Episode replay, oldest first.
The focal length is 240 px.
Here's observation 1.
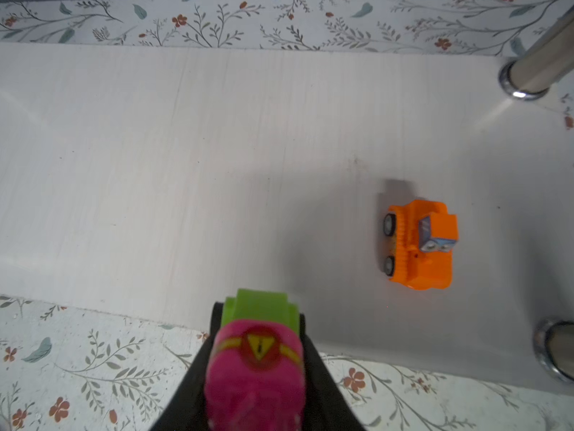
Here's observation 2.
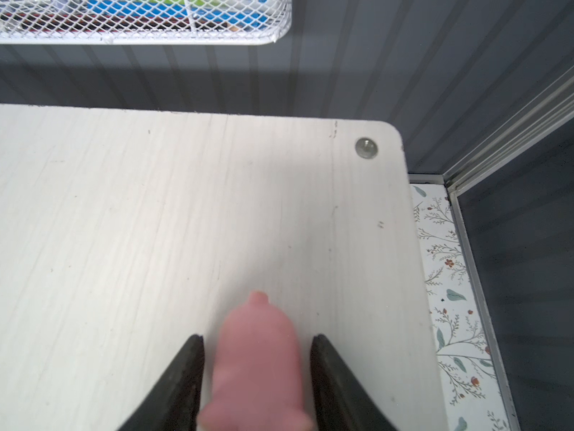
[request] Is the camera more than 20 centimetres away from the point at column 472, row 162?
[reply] Yes
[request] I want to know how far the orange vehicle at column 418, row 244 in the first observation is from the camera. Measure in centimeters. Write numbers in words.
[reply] Thirteen centimetres
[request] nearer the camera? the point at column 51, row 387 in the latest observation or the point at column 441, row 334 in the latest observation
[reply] The point at column 51, row 387 in the latest observation
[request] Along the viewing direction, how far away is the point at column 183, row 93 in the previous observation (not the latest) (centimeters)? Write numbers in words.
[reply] Eighteen centimetres
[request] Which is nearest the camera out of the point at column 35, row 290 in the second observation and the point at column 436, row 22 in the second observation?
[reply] The point at column 35, row 290 in the second observation
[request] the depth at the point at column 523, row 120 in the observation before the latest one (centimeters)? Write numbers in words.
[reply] Eighteen centimetres
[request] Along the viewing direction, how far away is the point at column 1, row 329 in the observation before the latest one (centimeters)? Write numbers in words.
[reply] Nineteen centimetres
